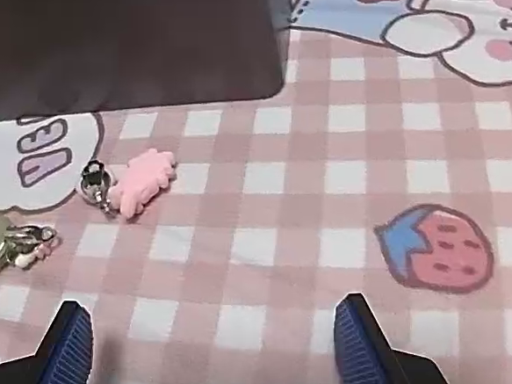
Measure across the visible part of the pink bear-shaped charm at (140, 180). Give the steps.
Physical size ≈ 2.6 cm
Opposite edges: (111, 207), (172, 153)
Size in the image = √((172 − 111)² + (207 − 153)²) = 81 px
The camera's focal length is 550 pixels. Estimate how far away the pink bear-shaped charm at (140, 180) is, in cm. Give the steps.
Depth = focal length × physical size / size in the image = 550 × 2.6 / 81 = 17.7 cm
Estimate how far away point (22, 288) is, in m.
0.160
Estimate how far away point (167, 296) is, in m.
0.145
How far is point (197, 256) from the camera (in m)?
0.151
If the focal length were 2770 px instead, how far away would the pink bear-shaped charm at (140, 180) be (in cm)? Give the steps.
Depth = focal length × physical size / size in the image = 2770 × 2.6 / 81 = 88.9 cm
